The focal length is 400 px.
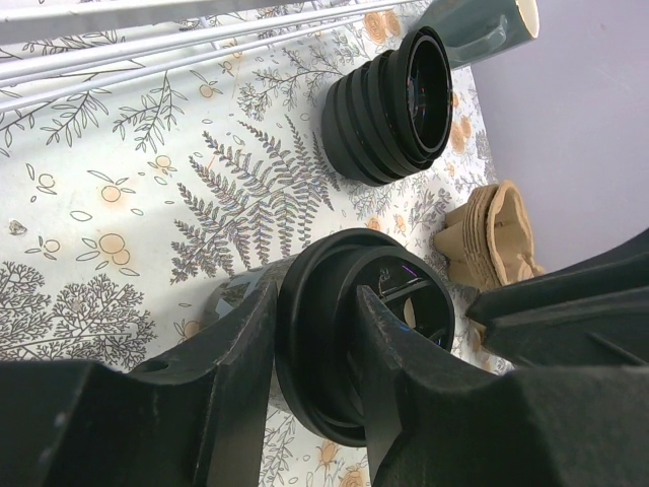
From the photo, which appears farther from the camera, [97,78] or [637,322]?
[97,78]

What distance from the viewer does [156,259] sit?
0.202 meters

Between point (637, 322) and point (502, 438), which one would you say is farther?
point (637, 322)

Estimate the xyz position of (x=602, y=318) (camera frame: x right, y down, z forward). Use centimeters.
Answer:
(10.5, 2.6, 14.4)

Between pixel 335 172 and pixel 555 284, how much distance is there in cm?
18.4

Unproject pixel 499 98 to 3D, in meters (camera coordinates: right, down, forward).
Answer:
(0.275, -0.223, 0.593)

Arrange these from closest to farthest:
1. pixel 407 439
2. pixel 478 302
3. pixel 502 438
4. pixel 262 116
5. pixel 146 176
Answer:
pixel 502 438 → pixel 407 439 → pixel 478 302 → pixel 146 176 → pixel 262 116

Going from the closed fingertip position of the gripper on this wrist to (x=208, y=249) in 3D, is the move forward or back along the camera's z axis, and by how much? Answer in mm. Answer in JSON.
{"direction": "forward", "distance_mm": 75}

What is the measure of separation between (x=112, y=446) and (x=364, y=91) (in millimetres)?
267

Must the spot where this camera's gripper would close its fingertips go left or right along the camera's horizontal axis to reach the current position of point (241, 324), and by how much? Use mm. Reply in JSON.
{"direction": "left", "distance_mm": 18}

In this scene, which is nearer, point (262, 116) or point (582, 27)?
point (262, 116)

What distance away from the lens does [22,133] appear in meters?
0.167

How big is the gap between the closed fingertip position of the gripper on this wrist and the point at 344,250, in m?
0.025

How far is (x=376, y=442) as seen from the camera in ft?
0.310

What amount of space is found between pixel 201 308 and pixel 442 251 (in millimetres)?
278

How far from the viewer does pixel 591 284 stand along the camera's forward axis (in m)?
0.169

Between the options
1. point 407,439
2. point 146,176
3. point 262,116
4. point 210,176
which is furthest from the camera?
point 262,116

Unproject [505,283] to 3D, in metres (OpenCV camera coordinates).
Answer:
(0.178, 0.034, 0.372)

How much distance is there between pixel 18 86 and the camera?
168mm

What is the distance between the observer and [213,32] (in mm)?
244

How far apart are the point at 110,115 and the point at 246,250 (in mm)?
102

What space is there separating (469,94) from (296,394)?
1.744 ft

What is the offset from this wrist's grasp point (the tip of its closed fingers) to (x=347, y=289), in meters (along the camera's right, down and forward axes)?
(0.012, -0.003, -0.007)

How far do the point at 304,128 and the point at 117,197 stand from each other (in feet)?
0.490

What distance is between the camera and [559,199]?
0.580 metres

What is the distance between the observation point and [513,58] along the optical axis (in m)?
0.568

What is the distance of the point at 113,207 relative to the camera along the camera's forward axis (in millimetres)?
190
